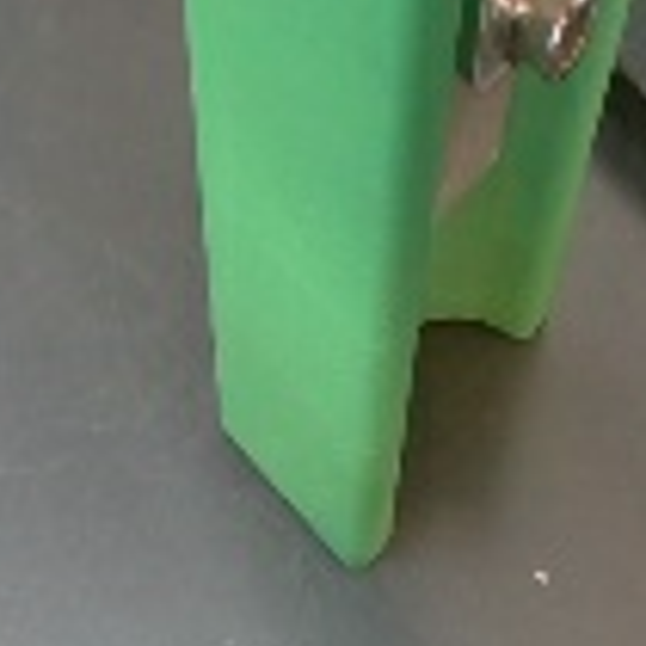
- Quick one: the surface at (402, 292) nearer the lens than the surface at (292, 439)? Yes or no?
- yes
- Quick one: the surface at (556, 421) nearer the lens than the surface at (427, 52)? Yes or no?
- no
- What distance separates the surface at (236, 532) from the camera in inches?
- 6.6 inches
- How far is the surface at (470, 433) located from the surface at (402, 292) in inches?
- 1.9 inches
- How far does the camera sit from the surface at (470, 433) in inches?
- 6.9 inches
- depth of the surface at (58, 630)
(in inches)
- 6.3 inches
